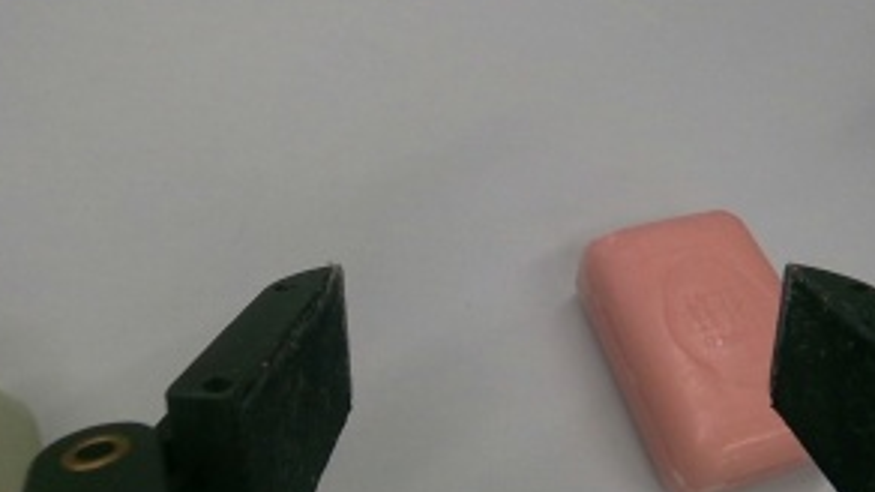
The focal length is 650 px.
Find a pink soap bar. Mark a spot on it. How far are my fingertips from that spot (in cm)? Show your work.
Where the fingertips would meet: pixel (550, 313), depth ≈ 11.4 cm
Pink soap bar: pixel (678, 277), depth ≈ 18.3 cm
Forward = object depth - fingertip depth = 18.3 - 11.4 = 6.9 cm
Right of the fingertips ≈ 4.2 cm
Down from the fingertips ≈ -0.6 cm
Distance = √(forward² + right² + down²) = √(6.9² + 4.2² + (-0.6)²) = 8.1 cm
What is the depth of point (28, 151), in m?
0.233
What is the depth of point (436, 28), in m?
0.289
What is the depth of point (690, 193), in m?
0.240
